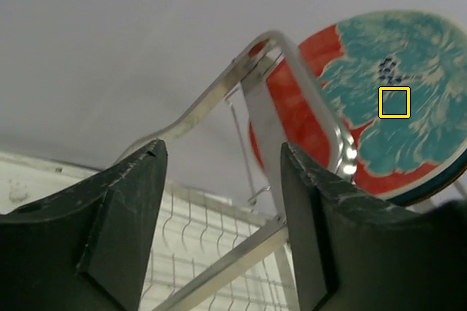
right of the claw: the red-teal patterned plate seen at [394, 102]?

yes

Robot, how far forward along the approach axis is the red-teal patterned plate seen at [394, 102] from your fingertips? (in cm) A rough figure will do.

11 centimetres

